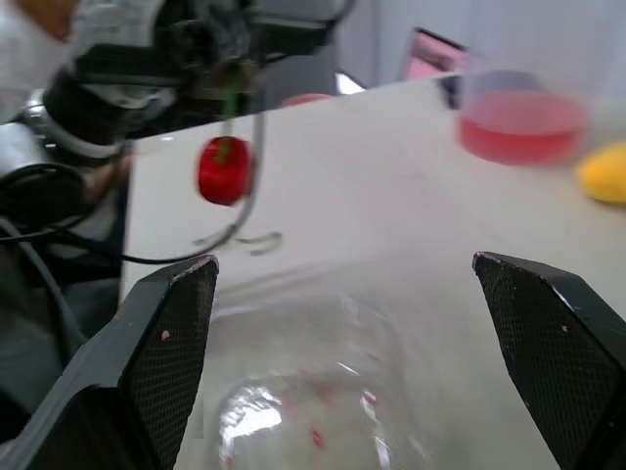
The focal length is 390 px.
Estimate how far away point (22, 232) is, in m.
0.31
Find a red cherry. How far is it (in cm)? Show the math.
Pixel: (225, 168)
Opposite edges: (222, 203), (228, 137)
Span in the image = sqrt((228 - 222)**2 + (203 - 137)**2) = 66 px
Actual span ~ 2.9 cm
Depth = focal length * actual span / span in the image = 390 * 2.9 / 66 = 17.1 cm
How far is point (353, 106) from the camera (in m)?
0.72
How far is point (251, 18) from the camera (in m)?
0.16
